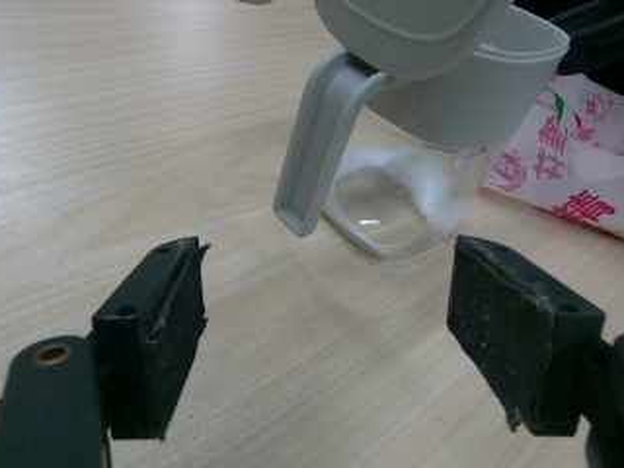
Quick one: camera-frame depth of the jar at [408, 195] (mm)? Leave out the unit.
253
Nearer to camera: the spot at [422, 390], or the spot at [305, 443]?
spot at [305, 443]
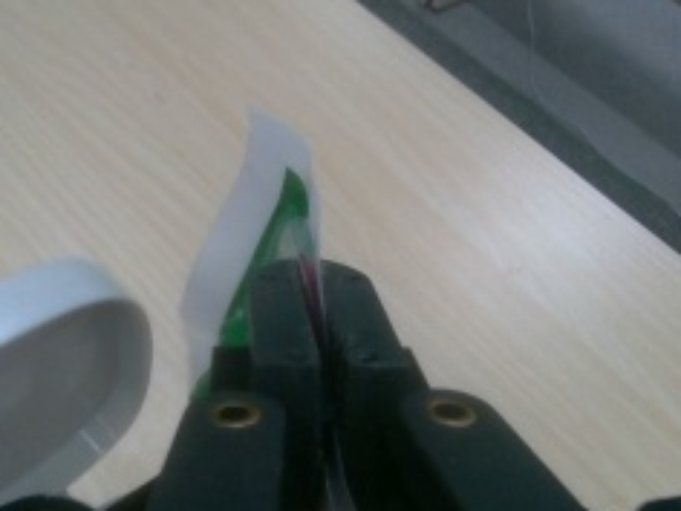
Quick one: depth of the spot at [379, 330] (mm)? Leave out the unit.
88
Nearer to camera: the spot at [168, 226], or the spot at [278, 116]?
spot at [168, 226]
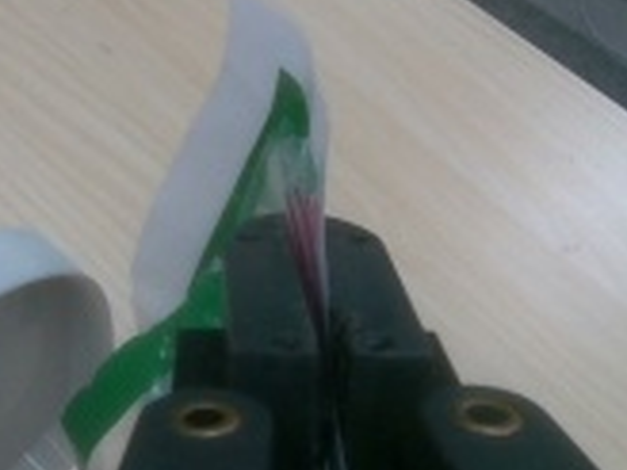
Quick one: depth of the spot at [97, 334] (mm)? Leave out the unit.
141
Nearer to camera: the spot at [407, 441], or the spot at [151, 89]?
spot at [407, 441]
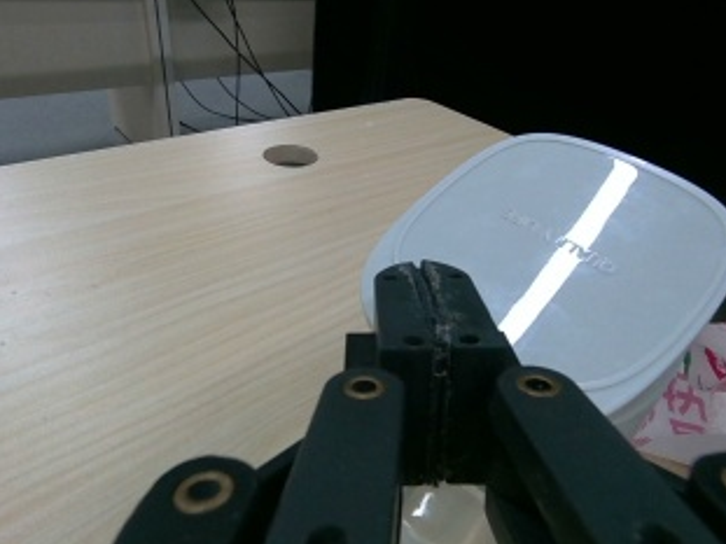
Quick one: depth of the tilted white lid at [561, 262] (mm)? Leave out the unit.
121
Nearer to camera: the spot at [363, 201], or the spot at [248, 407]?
spot at [248, 407]
